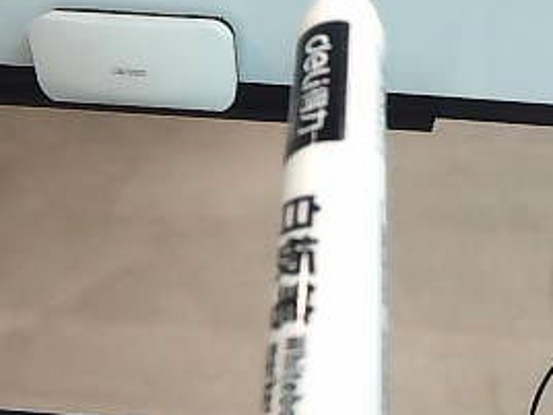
Looking at the spot at (131,174) and the marker pen @ (318,298), the one further back is the spot at (131,174).
Measured from the camera, the spot at (139,193) is 180 cm away.
From the camera's viewpoint, the closer of the spot at (225,349) and the spot at (79,141) is the spot at (225,349).
The direct distance between the spot at (36,337) and the marker pen @ (318,298) works out to 142 cm.
The spot at (36,337) has a depth from the camera of 149 cm.
The camera is separated from the spot at (238,364) by 140 cm.
From the look of it, the spot at (256,126) is 198 cm from the camera.
